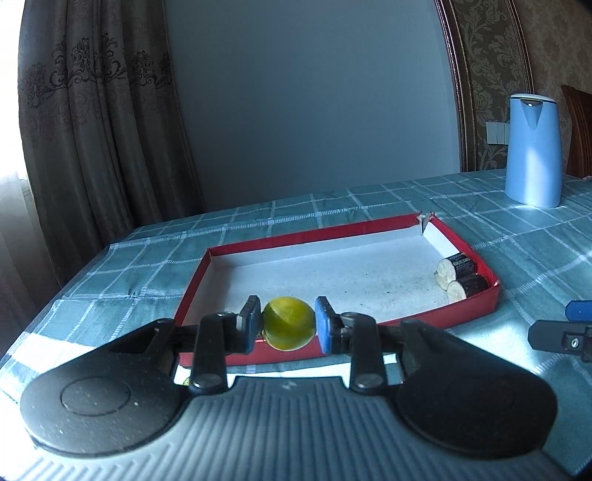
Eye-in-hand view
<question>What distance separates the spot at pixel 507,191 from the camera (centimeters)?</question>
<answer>47.4 centimeters</answer>
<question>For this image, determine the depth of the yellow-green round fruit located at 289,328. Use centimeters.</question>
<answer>13.7 centimeters</answer>
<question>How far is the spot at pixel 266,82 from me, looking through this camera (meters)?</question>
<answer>1.088 meters</answer>
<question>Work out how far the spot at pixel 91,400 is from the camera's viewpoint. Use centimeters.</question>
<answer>4.4 centimeters</answer>
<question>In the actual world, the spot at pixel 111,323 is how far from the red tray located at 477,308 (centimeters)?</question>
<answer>41.9 centimeters</answer>
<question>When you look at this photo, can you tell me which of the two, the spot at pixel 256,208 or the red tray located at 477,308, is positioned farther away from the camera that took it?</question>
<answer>the spot at pixel 256,208</answer>
